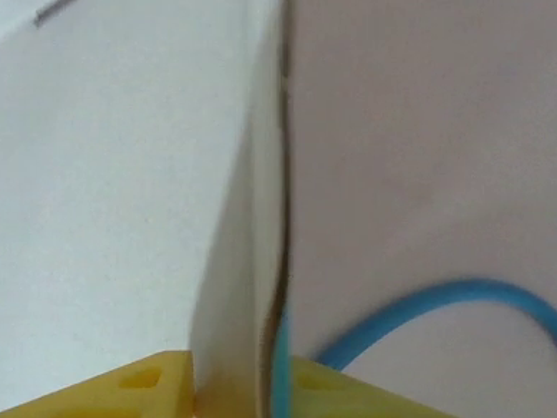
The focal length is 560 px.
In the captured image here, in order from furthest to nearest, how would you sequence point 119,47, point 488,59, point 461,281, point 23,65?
point 488,59
point 461,281
point 23,65
point 119,47

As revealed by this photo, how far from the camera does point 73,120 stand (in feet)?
0.478

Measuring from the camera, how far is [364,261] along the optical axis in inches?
9.18

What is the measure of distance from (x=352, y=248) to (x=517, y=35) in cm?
14.1

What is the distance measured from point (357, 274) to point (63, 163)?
5.05 inches

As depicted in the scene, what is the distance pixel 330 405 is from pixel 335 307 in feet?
0.500

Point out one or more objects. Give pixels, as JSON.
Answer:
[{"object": "thin blue cable", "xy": [541, 311]}]

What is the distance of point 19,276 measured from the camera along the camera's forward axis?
15.7cm

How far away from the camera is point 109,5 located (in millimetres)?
139

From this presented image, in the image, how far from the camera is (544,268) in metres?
0.270

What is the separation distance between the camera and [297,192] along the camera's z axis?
0.224 m

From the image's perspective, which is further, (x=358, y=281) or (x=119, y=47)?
(x=358, y=281)

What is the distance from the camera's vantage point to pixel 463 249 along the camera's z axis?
253 mm

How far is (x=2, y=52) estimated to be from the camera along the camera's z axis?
6.71 inches

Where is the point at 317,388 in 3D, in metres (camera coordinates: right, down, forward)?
(0.005, 0.025, 0.082)

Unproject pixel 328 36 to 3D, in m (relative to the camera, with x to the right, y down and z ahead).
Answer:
(0.021, -0.073, 0.238)

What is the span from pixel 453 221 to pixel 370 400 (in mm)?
188

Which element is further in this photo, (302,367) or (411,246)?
(411,246)
